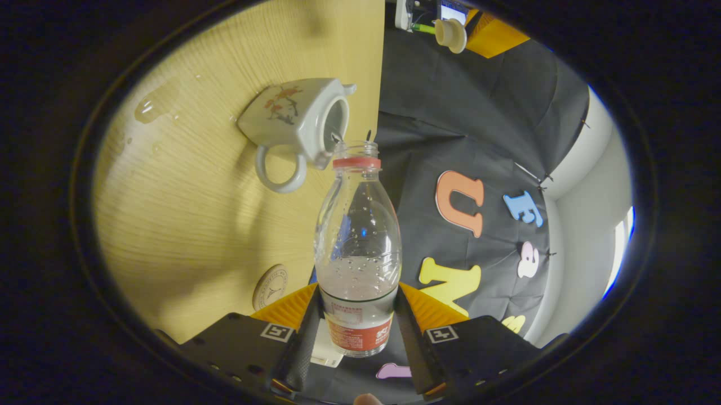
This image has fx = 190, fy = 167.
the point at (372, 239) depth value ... 98 millimeters.
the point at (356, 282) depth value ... 97 millimeters.
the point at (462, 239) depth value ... 664 millimeters.
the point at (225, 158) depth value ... 123 millimeters.
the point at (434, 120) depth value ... 716 millimeters.
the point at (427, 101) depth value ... 691 millimeters.
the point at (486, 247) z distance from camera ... 655 millimeters.
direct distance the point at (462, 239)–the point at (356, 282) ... 711 millimeters.
